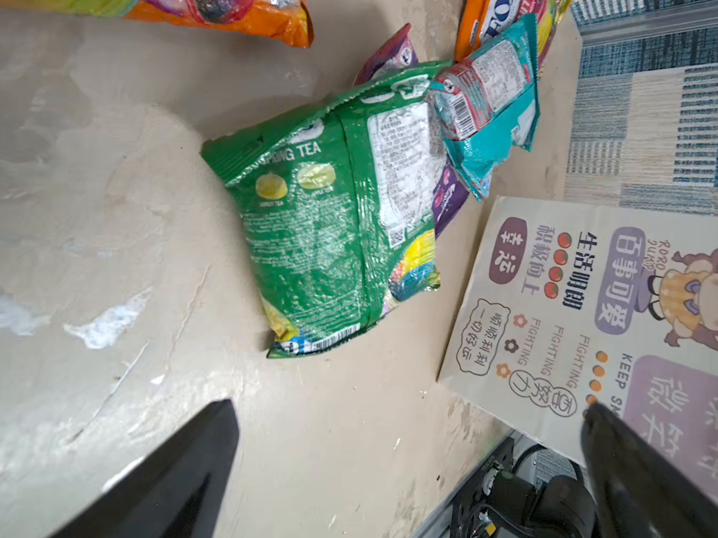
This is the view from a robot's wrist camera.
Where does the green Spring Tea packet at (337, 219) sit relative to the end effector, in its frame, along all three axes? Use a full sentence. To bring the fingertips to the green Spring Tea packet at (337, 219), the gripper must move 3.3 cm to the left, 0.6 cm up and 10.1 cm forward.
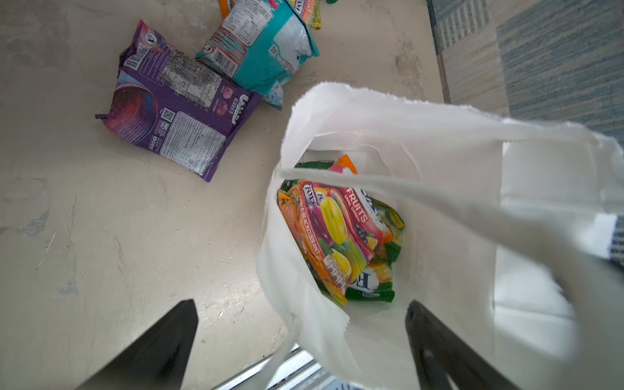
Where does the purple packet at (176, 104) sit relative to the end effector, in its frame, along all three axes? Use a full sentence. To bring the fingertips to the purple packet at (176, 104), the gripper must move 14.3 cm to the left, 5.5 cm up and 21.4 cm forward.
